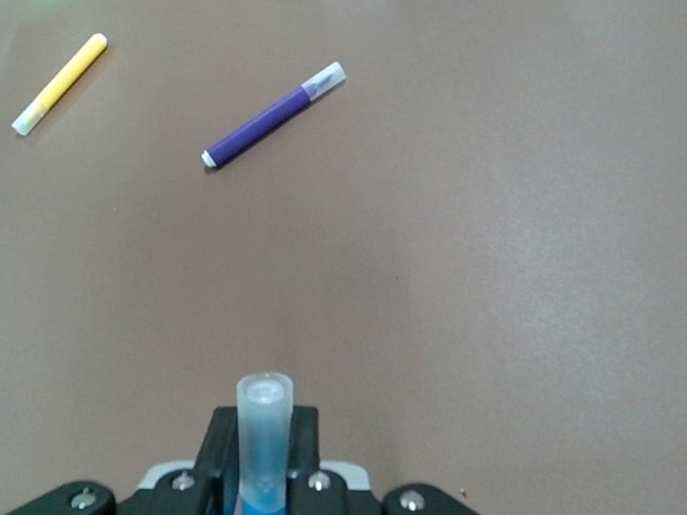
What's the camera's distance to pixel (x=163, y=207)?
I'd estimate 43.0 centimetres.

Please determine how far apart pixel (x=679, y=209) and the blue marker seen at (x=264, y=499) are.
Roughly 29.8 centimetres.

I need to know which is nearer the camera, the blue marker seen at (x=264, y=499) or pixel (x=576, y=130).
The blue marker seen at (x=264, y=499) is in front.

How much further from the camera does pixel (x=584, y=94) appear to be than pixel (x=624, y=445)?
I'd say 10.4 centimetres.

